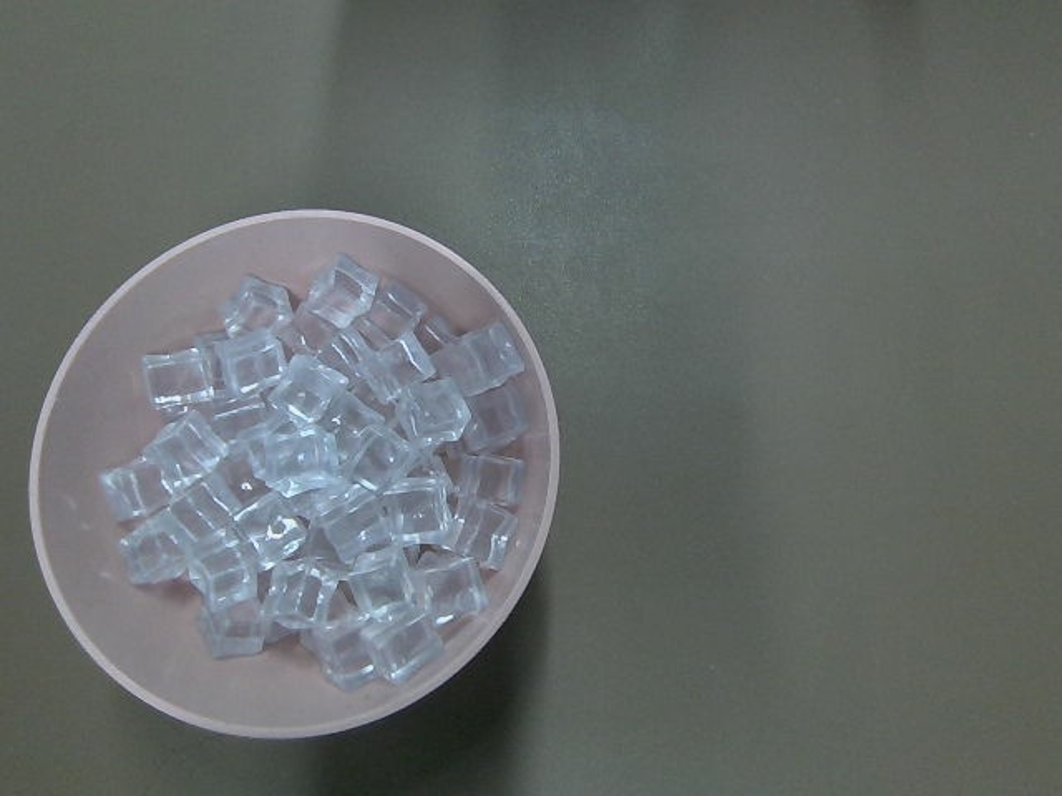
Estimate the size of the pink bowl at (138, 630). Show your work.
Actual size ≈ 19.9 cm
Edges: (30, 474), (558, 474)
Apparent size = 558 - 30 = 528 px
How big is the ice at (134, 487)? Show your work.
Actual size ≈ 2.3 cm
Edges: (125, 464), (145, 515)
Apparent size = √((145 - 125)² + (515 - 464)²) = 55 px
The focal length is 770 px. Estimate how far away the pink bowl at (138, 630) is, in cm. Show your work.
Distance = focal length × actual size / apparent size = 770 × 19.9 / 528 = 29.0 cm
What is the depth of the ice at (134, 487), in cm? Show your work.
Distance = focal length × actual size / apparent size = 770 × 2.3 / 55 = 32.2 cm
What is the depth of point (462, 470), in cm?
33.8
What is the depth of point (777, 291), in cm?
40.4
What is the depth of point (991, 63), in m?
0.434
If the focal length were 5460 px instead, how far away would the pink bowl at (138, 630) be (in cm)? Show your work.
Distance = focal length × actual size / apparent size = 5460 × 19.9 / 528 = 205.8 cm
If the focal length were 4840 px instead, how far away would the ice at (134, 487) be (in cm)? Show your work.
Distance = focal length × actual size / apparent size = 4840 × 2.3 / 55 = 202.4 cm
